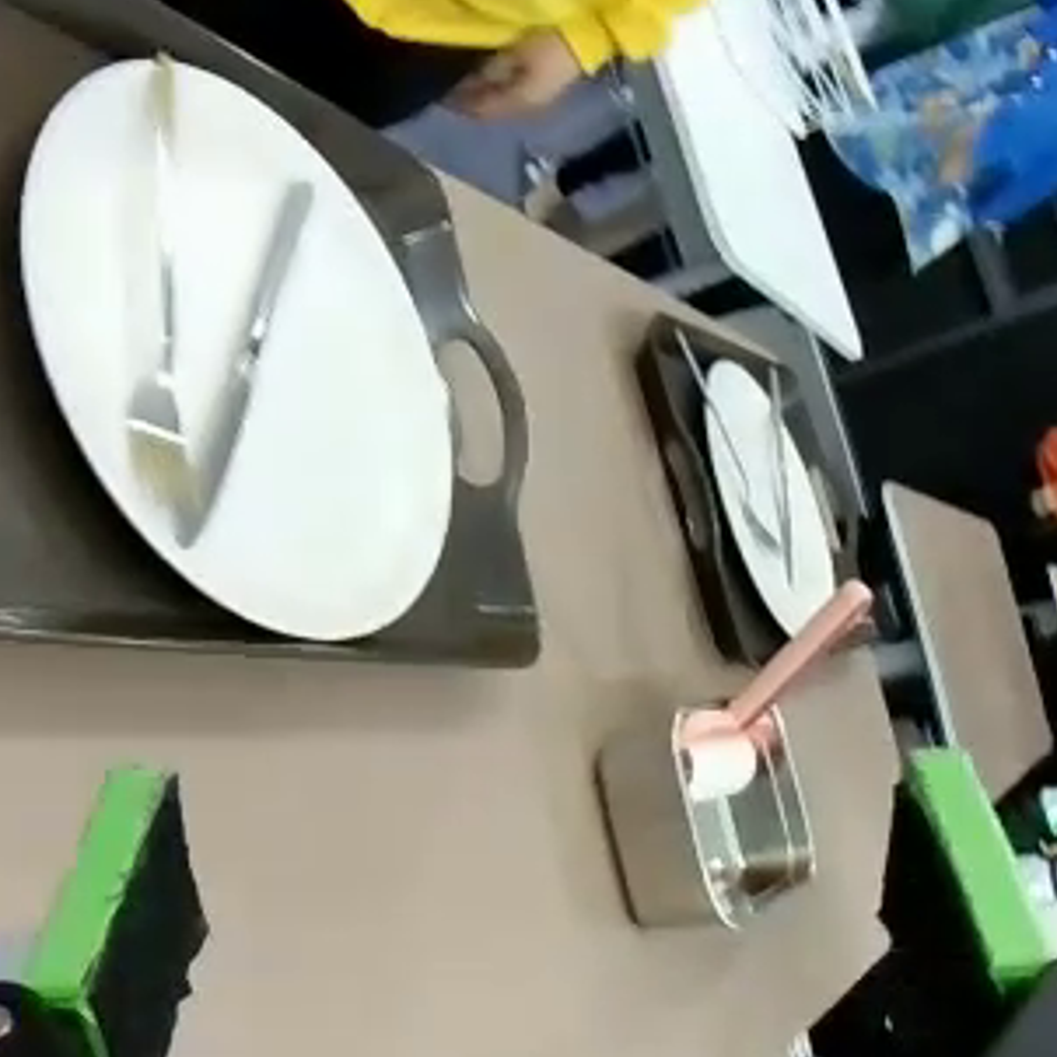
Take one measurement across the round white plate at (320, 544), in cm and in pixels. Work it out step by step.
Real size ≈ 25.2 cm
Opposite edges: (96, 73), (373, 627)
Apparent size = √((373 − 96)² + (627 − 73)²) = 619 px
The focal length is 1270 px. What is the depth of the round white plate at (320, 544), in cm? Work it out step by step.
Distance from the camera = focal length × real size / apparent size = 1270 × 25.2 / 619 = 51.7 cm
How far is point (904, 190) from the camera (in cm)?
222.2
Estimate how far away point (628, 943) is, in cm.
65.6
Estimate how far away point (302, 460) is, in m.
0.531
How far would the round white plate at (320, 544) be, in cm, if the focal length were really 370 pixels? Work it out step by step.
Distance from the camera = focal length × real size / apparent size = 370 × 25.2 / 619 = 15.1 cm
